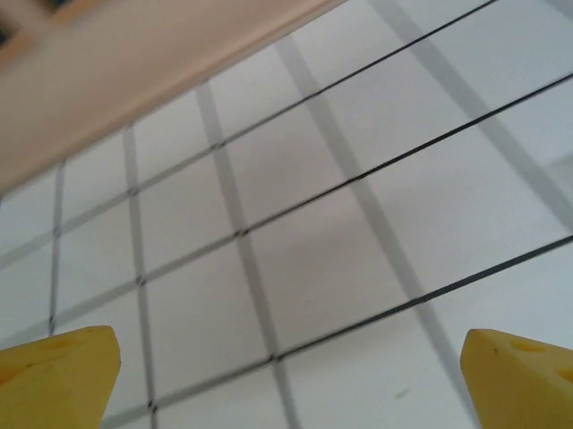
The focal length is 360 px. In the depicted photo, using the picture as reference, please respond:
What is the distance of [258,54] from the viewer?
14.70 inches

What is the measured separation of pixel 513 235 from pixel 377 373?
11.7 cm

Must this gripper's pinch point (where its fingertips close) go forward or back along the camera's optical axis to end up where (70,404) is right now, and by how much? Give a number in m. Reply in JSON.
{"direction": "back", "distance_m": 0.019}

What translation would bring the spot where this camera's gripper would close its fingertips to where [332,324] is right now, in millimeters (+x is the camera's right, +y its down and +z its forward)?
(30, 37, 137)

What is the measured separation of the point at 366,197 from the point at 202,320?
0.153 m

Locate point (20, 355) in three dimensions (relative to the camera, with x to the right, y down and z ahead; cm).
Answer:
(-5.5, 2.9, 7.3)

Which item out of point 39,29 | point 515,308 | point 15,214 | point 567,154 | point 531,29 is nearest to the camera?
point 515,308

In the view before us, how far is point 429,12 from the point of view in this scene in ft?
1.026

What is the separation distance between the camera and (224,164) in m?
0.325

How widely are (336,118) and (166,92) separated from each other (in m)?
0.218

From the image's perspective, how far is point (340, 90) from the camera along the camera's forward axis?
1.023 ft

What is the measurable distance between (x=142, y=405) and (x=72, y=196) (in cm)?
24.9

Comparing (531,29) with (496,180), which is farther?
(531,29)

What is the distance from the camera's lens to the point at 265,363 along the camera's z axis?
0.776 ft

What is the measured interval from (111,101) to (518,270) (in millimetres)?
436

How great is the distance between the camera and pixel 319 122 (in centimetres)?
30.5

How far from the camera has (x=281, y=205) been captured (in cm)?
28.4

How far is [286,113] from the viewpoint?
0.324m

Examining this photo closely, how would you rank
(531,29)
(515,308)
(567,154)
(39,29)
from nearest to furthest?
(515,308) → (567,154) → (531,29) → (39,29)

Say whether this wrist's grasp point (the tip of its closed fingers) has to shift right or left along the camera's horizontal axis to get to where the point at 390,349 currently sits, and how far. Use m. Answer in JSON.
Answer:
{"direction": "right", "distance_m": 0.063}

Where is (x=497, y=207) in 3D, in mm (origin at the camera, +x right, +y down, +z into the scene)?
(135, -6, 224)

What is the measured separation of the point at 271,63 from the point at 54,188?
0.951 feet

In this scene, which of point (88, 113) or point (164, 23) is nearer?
point (164, 23)

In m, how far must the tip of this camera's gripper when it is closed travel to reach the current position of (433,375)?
0.145

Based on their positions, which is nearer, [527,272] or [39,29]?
[527,272]

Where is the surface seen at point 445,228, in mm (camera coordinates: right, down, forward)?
(105, 8, 230)

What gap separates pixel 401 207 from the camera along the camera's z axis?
0.247 m
